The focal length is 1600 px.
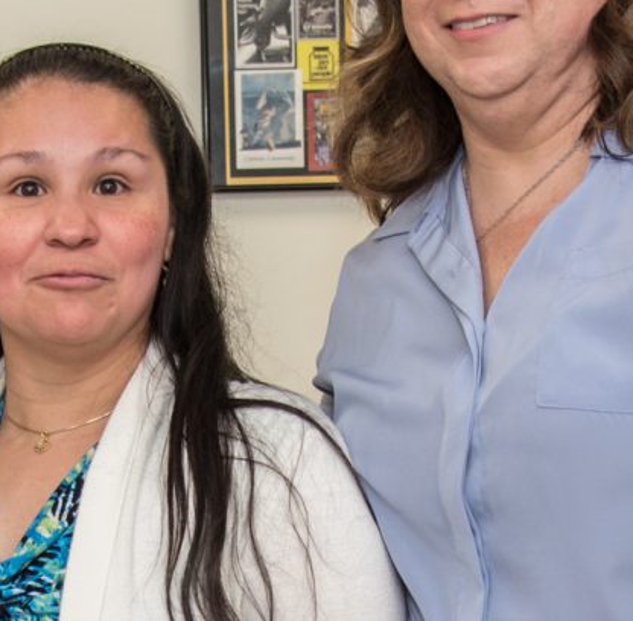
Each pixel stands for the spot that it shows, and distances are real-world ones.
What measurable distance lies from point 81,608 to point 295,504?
0.75ft

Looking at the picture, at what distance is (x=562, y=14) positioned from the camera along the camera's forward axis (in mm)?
1552

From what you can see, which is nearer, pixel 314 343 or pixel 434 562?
pixel 434 562

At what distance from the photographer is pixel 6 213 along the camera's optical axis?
1605 mm

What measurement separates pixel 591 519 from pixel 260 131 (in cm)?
145

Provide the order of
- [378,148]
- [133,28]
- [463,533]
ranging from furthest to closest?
1. [133,28]
2. [378,148]
3. [463,533]

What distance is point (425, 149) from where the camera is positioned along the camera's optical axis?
175 cm

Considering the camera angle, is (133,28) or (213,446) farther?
(133,28)

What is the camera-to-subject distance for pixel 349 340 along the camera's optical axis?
1.71 meters

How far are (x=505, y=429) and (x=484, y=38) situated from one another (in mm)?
374

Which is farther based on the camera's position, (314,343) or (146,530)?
(314,343)

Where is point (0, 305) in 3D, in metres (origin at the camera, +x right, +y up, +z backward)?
(-0.32, 0.01, -1.62)

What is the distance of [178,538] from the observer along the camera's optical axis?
58.5 inches

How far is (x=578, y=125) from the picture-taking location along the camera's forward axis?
1.59 m

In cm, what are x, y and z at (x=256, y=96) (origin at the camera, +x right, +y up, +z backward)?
(-10, 36, -275)

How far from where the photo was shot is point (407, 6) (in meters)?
1.64

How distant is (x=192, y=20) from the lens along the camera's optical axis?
9.04 feet

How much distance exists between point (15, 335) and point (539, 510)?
0.58 metres

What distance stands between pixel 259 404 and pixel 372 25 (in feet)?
1.65

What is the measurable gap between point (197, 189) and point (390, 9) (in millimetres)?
283

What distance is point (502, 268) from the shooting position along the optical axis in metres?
1.58

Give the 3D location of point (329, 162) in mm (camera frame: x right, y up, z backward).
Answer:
(20, 251, -2782)

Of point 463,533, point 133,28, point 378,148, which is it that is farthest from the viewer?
point 133,28
